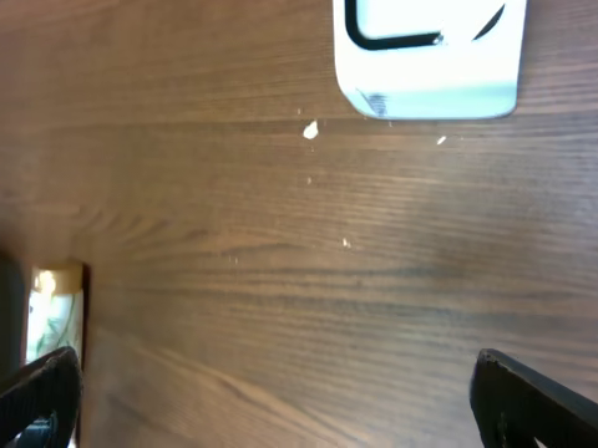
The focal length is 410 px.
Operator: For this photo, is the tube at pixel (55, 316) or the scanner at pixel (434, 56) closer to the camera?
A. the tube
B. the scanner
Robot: B
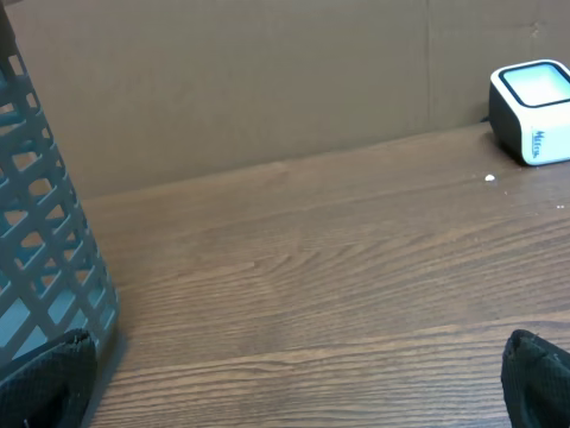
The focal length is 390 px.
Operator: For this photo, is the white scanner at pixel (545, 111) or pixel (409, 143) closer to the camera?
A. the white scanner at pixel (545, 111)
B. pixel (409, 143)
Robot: A
